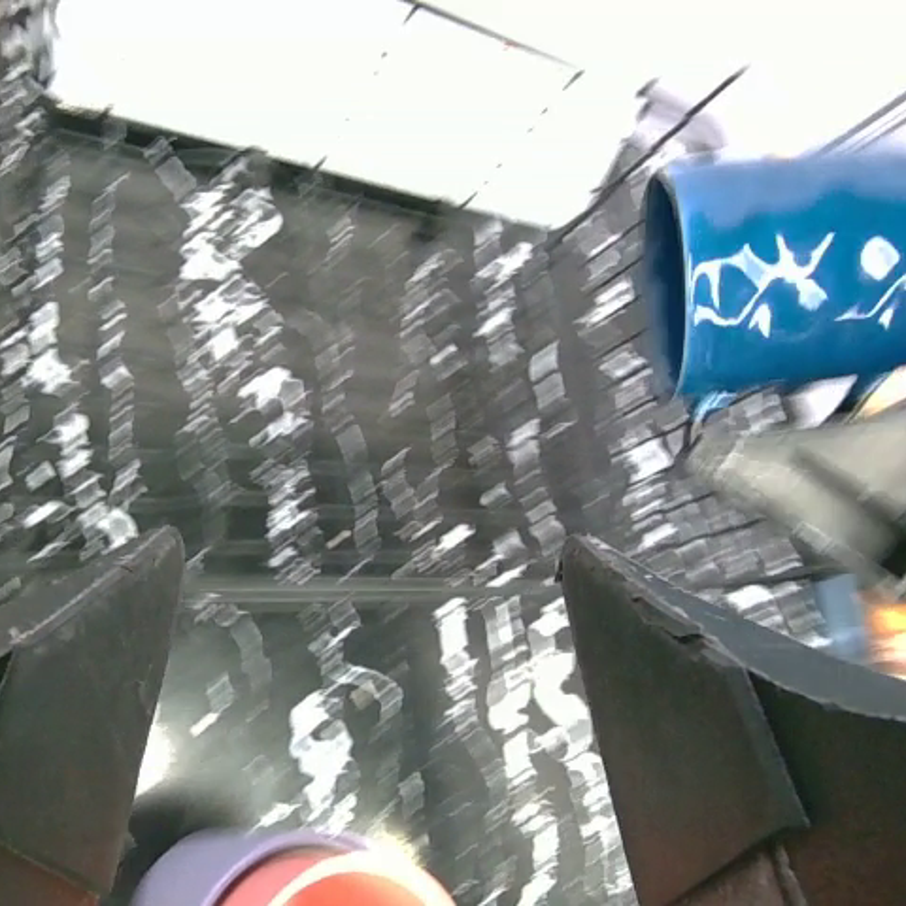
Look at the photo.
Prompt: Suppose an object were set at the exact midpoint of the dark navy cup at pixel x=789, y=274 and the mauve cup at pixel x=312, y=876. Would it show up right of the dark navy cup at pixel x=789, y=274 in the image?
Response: no

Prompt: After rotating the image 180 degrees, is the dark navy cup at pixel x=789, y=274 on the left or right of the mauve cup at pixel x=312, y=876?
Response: left

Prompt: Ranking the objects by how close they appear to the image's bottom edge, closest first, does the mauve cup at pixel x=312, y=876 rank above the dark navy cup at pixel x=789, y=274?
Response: yes

